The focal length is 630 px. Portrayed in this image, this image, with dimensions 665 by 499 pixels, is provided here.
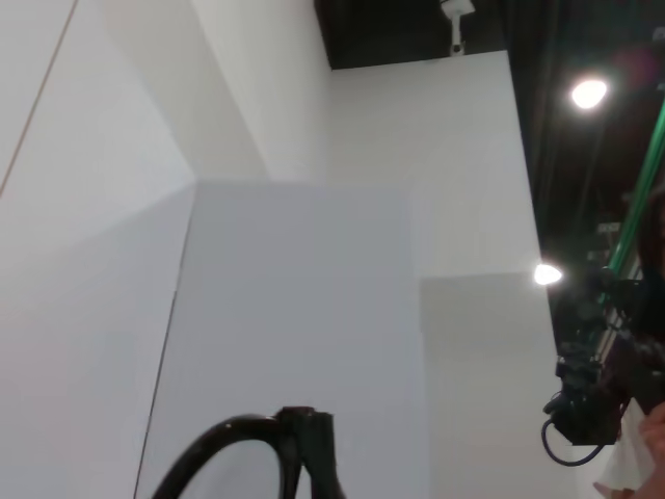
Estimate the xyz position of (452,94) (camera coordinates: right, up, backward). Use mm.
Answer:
(506, 633, -2538)

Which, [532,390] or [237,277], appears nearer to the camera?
[237,277]

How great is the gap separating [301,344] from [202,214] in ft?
0.983

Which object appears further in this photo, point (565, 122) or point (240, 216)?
point (565, 122)

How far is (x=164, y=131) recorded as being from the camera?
1006 mm

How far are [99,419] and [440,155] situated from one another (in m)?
1.795

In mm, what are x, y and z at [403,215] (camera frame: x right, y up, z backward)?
(130, 61, -1051)

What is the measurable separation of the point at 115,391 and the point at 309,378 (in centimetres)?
26.3

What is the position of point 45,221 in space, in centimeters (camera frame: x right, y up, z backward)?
(-30.0, 3.3, -68.3)

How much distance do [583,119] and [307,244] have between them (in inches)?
125.35

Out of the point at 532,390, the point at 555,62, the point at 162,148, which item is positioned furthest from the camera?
the point at 555,62

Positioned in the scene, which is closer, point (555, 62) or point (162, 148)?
point (162, 148)

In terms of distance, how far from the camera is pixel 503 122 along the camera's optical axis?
2394 mm

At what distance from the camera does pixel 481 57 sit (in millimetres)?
2658

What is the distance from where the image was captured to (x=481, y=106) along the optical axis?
2468mm

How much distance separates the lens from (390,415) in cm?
87.1

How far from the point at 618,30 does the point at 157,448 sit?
3420 millimetres

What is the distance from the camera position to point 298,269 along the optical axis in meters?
1.012

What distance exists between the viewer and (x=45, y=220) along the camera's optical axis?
683 millimetres

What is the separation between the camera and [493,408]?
5.521ft

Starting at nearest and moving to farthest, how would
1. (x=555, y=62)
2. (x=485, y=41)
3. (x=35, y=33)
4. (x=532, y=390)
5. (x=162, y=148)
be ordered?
(x=35, y=33) → (x=162, y=148) → (x=532, y=390) → (x=485, y=41) → (x=555, y=62)

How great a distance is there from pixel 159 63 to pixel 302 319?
47.8 centimetres

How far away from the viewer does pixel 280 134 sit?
5.876 ft
